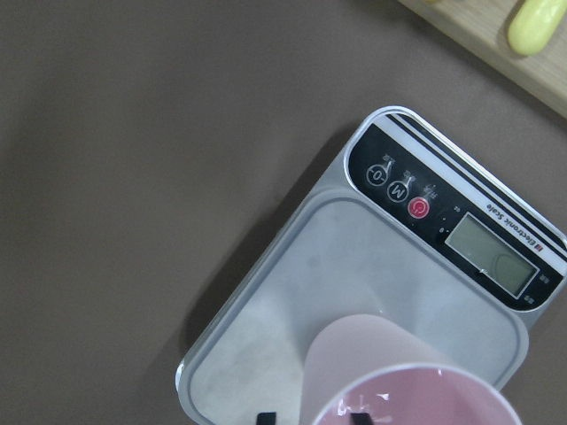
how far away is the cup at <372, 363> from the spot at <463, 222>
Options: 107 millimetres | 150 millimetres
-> 107 millimetres
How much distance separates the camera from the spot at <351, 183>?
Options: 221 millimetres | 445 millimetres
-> 221 millimetres
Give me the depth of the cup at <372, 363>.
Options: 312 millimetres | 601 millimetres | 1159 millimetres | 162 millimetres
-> 162 millimetres
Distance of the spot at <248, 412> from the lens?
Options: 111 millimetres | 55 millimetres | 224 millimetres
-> 224 millimetres
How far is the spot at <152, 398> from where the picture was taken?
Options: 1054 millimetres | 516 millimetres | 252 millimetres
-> 252 millimetres
